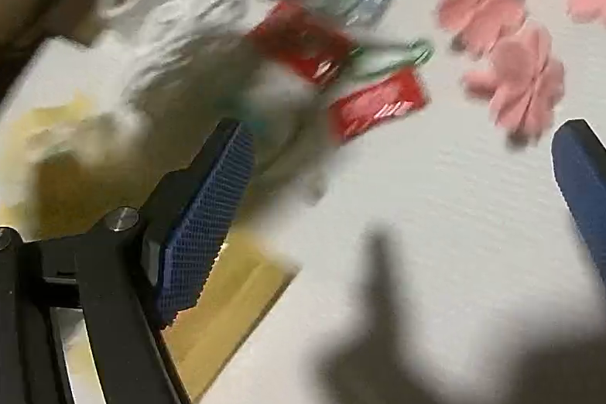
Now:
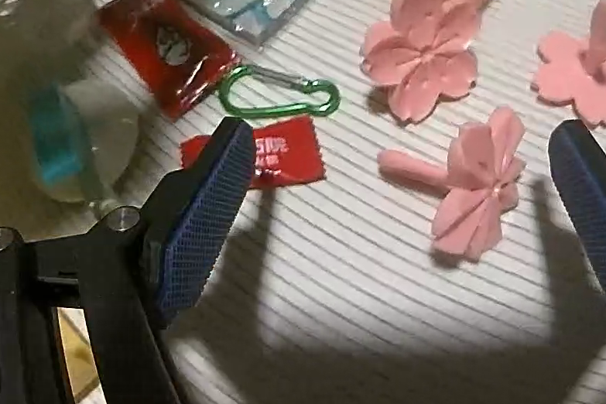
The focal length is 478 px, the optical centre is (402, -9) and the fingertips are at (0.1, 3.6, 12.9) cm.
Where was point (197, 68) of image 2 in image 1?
[331, 55]
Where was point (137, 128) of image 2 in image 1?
[296, 105]
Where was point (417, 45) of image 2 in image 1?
out of view
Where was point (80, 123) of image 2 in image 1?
[258, 113]
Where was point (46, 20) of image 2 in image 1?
[210, 53]
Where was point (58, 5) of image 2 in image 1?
[216, 40]
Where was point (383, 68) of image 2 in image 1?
[451, 21]
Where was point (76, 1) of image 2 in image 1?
[229, 33]
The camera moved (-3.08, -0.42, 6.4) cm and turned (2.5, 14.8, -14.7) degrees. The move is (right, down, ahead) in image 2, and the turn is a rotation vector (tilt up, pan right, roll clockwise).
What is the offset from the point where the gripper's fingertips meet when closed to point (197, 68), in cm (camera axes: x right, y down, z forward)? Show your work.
Match in image 1: (331, 55)
Lens distortion: too large to triangulate
Estimated depth ≈ 16.0 cm
Right of the camera ≈ -7.4 cm
Down from the camera ≈ 2.8 cm
From the fingertips = (right, down, depth) - fingertips = (-7.4, 2.8, 16.0) - (0.1, 3.6, 12.9) = (-7.5, -0.8, 3.1) cm
Between the fingers? no
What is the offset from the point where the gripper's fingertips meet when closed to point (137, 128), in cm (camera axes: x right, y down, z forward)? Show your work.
Match in image 1: (296, 105)
Lens distortion: too large to triangulate
Estimated depth ≈ 14.0 cm
Right of the camera ≈ -9.0 cm
Down from the camera ≈ 4.7 cm
From the fingertips = (right, down, depth) - fingertips = (-9.0, 4.7, 14.0) - (0.1, 3.6, 12.9) = (-9.1, 1.1, 1.1) cm
Between the fingers? no
